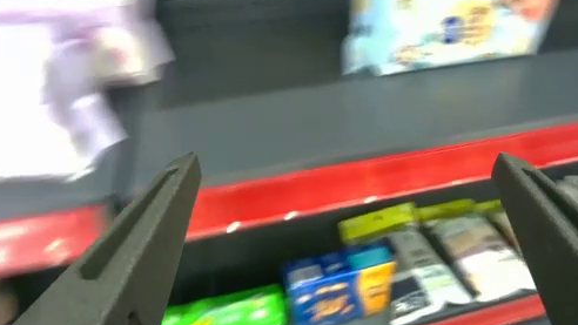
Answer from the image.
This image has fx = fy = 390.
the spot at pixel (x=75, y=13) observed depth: 40.1 cm.
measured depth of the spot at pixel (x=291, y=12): 55.7 cm.
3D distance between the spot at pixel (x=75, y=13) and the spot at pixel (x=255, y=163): 24.2 cm.
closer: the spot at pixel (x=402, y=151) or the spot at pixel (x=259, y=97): The spot at pixel (x=402, y=151).
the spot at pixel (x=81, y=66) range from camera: 33.3 cm.
